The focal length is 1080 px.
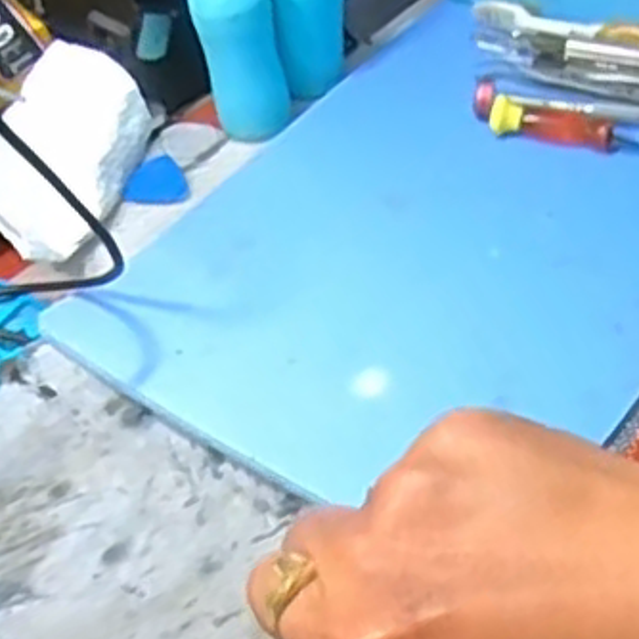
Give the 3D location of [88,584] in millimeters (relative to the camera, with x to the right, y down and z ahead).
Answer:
(-77, 88, 355)

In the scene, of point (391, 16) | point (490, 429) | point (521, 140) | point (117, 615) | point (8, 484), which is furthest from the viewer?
point (391, 16)

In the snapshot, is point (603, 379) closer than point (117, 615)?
No

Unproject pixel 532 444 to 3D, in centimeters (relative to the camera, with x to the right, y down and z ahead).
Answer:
(5.6, 3.3, 28.3)

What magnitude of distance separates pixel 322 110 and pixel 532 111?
0.331 ft

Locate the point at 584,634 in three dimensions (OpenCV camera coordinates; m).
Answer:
(0.064, 0.076, 0.255)

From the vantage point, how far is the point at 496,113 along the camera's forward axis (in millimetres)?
493

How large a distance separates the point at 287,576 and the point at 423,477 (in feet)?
0.154

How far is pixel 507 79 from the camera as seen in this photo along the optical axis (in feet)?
1.685

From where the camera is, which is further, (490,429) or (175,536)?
(175,536)

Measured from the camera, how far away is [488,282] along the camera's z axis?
435 mm

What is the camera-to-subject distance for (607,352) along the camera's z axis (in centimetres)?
40.1

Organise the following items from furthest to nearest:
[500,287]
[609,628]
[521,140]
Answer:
[521,140] > [500,287] > [609,628]

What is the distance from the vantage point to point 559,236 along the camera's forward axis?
0.448 meters

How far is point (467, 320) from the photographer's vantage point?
1.380 feet

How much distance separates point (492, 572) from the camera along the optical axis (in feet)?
0.864

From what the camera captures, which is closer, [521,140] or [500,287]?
[500,287]

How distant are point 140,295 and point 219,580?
0.134m

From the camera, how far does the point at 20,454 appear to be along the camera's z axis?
1.287 feet

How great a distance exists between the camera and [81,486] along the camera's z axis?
383mm

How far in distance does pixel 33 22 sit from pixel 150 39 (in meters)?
0.075

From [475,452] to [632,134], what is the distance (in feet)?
0.830

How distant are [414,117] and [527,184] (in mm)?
71
